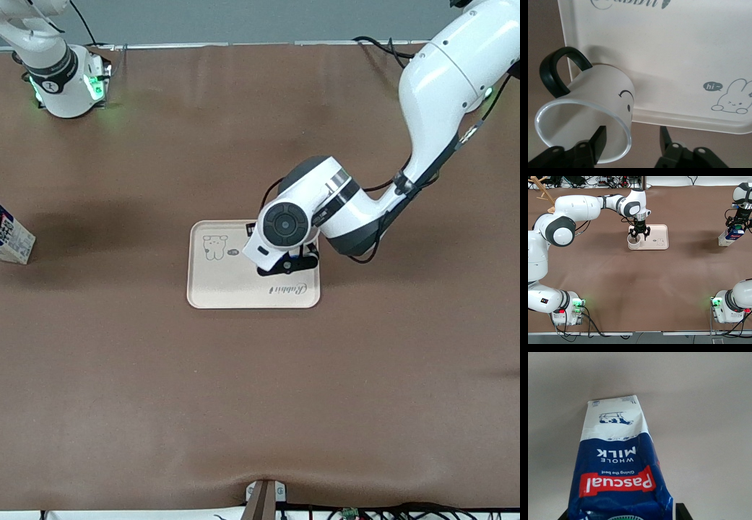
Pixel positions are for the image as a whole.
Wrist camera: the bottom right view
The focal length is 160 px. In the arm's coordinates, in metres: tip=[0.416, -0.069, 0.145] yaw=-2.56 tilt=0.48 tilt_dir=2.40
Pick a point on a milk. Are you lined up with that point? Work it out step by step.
Milk: at (618, 471)
Where the gripper would land: (619, 434)
Offset right in the image ≈ -0.006 m
Offset up in the image ≈ 0.052 m, ignoring height (the point only appears below the landing spot because of the viewpoint)
Image right, in the arm's axes = (cos(yaw), sin(yaw)) = (cos(-2.56), sin(-2.56)) = (-0.836, -0.549)
Image up, in the arm's axes = (-sin(yaw), cos(yaw)) = (0.549, -0.836)
Move = offset right × image right + offset up × image up = -0.006 × (-0.836, -0.549) + 0.052 × (0.549, -0.836) = (0.034, -0.040) m
Target = tip + move = (0.416, -0.069) + (0.034, -0.040) = (0.450, -0.109) m
Length of the move = √(0.034² + (-0.040)²) = 0.052 m
Lined up (within 0.02 m)? 0.052 ≥ 0.02, so no
